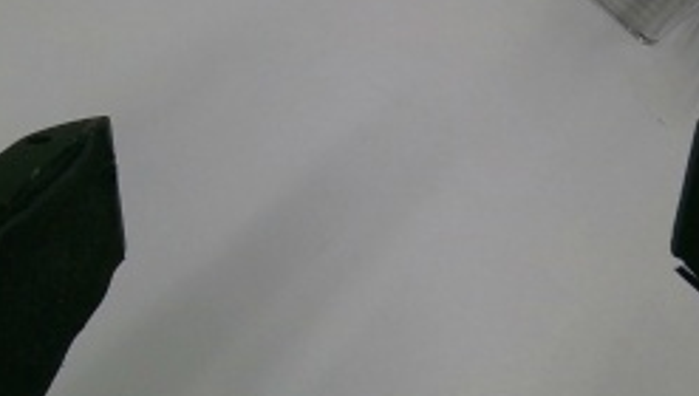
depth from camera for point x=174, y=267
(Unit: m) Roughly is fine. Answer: 0.22 m
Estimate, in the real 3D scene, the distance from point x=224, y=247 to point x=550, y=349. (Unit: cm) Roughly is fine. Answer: 13 cm
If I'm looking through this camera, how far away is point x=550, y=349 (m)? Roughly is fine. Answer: 0.25 m
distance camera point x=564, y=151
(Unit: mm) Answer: 293 mm
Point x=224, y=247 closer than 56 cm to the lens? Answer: yes
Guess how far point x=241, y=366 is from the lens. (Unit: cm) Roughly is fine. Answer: 21 cm
